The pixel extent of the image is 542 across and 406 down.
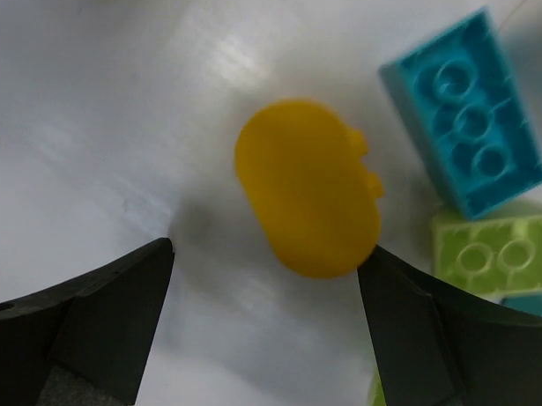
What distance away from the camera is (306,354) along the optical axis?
0.165 m

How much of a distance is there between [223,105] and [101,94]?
0.047 m

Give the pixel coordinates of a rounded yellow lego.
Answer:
[306,201]

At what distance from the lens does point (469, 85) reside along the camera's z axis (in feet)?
0.358

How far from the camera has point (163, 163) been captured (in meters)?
0.140

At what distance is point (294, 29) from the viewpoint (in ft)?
0.411

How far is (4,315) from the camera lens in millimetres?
67

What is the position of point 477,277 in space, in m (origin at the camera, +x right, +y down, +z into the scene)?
(0.079, 0.029, 0.129)

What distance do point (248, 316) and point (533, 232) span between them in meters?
0.120

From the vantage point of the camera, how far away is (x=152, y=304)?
0.415 feet

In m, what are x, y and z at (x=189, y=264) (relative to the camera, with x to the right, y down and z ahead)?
(-0.036, 0.027, 0.153)

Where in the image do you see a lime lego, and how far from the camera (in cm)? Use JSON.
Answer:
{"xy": [493, 254], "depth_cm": 12.7}

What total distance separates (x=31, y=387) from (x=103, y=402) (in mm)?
31

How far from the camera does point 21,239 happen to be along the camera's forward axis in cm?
15.1

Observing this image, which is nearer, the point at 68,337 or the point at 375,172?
the point at 68,337

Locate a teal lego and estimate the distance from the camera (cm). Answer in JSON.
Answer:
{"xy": [467, 113], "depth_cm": 11.4}

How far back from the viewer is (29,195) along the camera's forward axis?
0.146 metres

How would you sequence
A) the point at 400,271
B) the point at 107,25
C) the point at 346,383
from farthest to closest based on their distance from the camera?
the point at 346,383, the point at 107,25, the point at 400,271

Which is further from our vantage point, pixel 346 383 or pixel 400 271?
pixel 346 383

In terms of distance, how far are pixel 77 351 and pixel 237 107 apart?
95 mm
